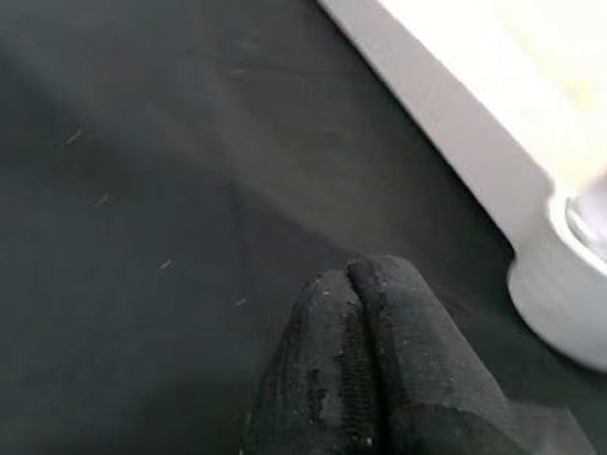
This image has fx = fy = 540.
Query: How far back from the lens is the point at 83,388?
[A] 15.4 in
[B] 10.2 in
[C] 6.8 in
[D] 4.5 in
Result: D
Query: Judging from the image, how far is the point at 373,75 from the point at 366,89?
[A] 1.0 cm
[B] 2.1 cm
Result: A
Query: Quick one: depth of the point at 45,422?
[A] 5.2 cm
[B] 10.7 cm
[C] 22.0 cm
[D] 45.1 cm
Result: B
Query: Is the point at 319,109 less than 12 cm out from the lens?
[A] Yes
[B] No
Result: B
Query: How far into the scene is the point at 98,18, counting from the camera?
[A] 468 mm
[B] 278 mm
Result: B
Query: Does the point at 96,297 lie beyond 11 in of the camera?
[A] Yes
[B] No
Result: B
